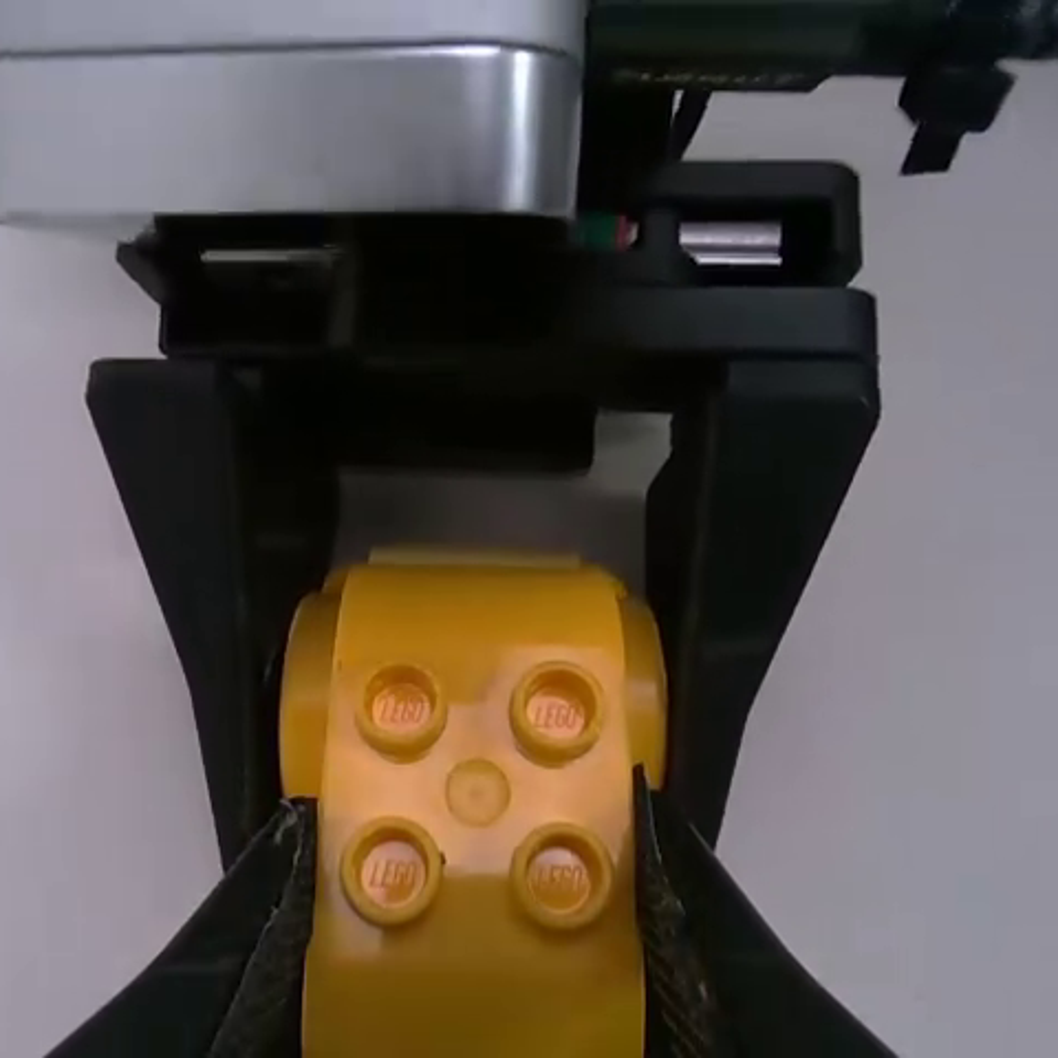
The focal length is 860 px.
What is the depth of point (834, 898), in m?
0.135
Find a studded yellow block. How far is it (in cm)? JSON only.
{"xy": [479, 847], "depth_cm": 8.9}
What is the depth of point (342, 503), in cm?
17.3
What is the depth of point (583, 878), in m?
0.087
